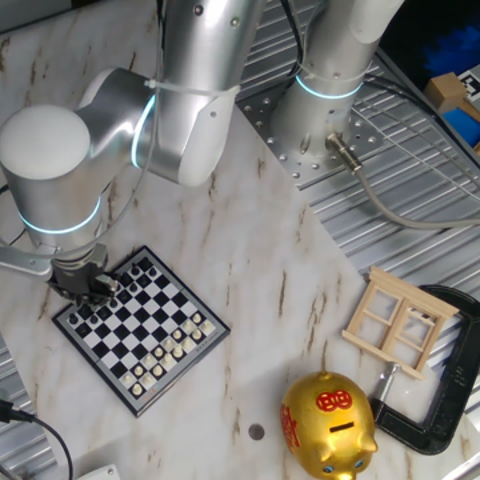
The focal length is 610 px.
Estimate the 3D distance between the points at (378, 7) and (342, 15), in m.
0.056
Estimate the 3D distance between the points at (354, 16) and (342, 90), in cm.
17.1
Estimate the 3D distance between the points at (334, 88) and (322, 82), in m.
0.025
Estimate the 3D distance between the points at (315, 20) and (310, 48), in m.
0.045
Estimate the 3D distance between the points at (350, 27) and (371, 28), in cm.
3.3
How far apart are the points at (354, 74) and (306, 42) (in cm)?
9.7
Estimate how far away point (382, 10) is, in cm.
90.5
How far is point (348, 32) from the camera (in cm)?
94.9
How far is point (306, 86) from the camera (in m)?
1.085
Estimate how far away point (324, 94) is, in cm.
107.4
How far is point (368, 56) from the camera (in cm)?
101.5
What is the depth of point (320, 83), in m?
1.057
